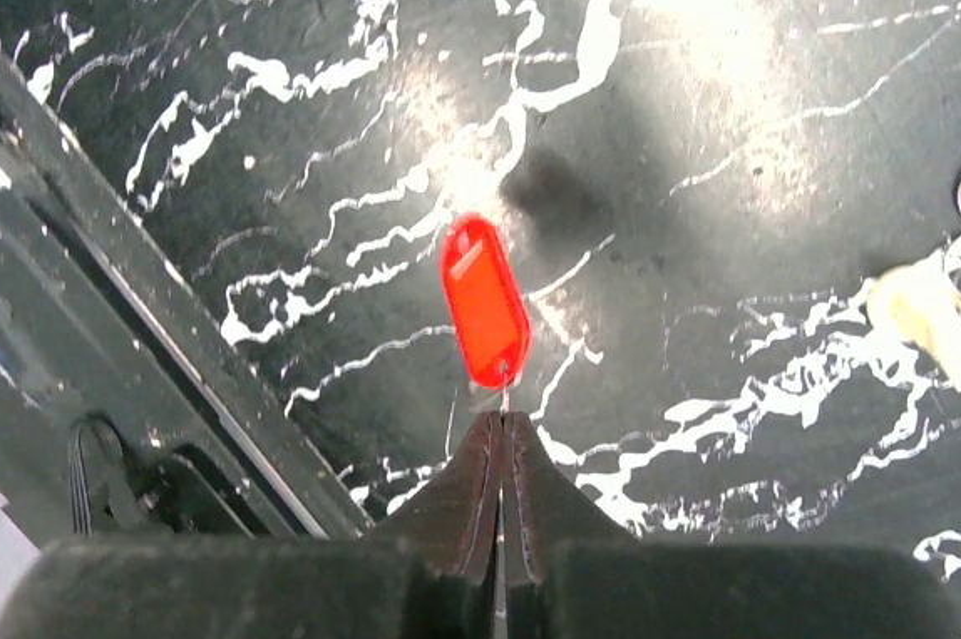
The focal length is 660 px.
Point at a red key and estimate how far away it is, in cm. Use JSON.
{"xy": [484, 301], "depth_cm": 15.9}
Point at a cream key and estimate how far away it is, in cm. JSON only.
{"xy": [919, 308], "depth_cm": 19.3}
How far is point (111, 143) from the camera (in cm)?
23.0
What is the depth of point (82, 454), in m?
0.285
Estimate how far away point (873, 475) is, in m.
0.239
